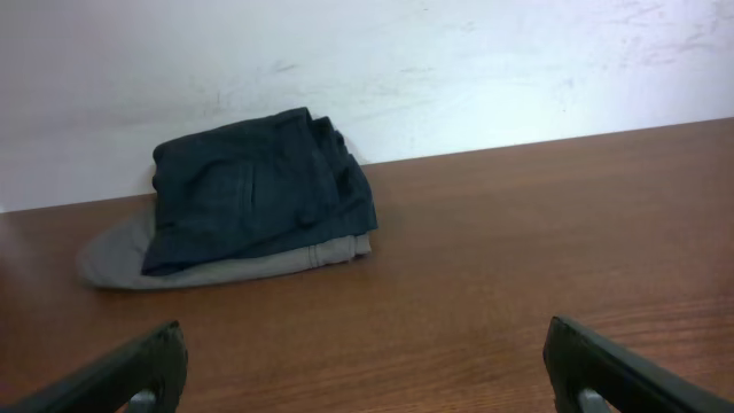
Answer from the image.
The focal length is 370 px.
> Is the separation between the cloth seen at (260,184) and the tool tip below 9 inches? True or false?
False.
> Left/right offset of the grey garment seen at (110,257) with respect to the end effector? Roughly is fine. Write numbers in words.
Left: eleven inches.
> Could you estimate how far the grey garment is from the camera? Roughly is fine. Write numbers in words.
Fifteen inches.
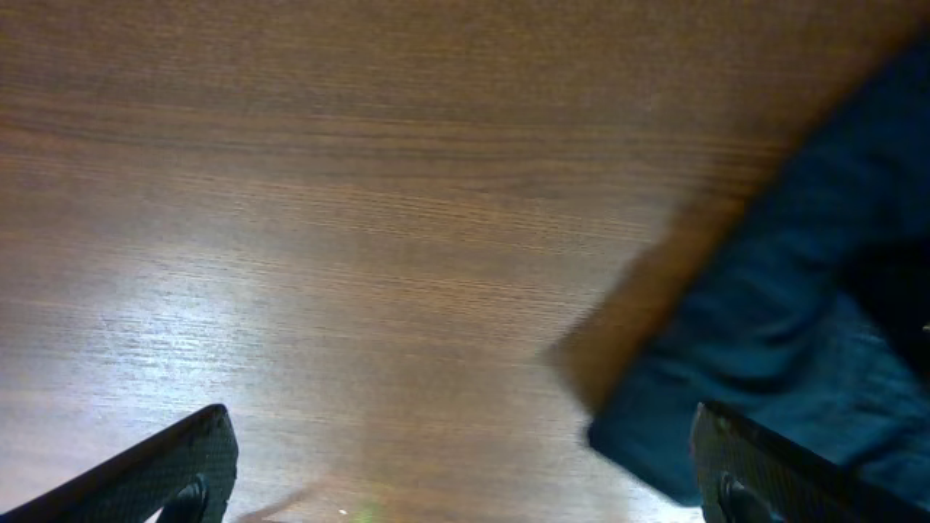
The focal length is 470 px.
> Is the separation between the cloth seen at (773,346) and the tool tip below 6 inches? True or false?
False.
